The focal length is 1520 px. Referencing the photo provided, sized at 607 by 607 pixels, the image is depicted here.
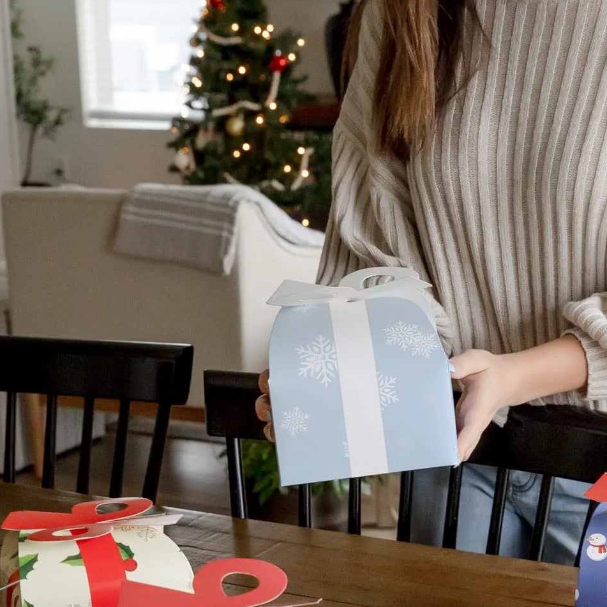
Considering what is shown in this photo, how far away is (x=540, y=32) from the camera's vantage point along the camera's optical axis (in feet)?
5.41

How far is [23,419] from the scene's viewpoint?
4.47 meters

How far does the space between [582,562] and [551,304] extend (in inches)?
22.2

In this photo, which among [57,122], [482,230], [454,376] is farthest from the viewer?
[57,122]

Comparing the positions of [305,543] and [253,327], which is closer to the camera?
[305,543]

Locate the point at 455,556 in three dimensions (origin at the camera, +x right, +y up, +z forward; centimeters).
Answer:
(15, -25, 147)

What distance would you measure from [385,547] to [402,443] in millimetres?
314

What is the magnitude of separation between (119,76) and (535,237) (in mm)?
7102

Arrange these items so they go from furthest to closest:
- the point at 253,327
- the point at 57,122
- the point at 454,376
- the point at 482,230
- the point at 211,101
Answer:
the point at 57,122
the point at 211,101
the point at 253,327
the point at 482,230
the point at 454,376

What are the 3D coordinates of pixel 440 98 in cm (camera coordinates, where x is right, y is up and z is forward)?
(15, 22, 168)

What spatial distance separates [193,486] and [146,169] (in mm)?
4260

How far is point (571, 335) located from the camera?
1.55 meters

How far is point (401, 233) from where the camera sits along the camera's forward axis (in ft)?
5.65

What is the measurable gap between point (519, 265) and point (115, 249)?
256 cm

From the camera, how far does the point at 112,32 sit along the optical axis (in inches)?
335

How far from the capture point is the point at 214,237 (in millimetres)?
3904

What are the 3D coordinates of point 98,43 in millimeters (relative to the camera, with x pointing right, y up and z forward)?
(-1129, 1430, 8533)

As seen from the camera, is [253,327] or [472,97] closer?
[472,97]

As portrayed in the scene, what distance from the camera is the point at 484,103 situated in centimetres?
166

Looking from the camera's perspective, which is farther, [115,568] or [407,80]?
[407,80]

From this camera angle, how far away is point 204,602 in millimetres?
987

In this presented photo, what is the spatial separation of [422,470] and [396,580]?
0.29 meters

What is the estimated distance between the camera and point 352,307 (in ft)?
4.01
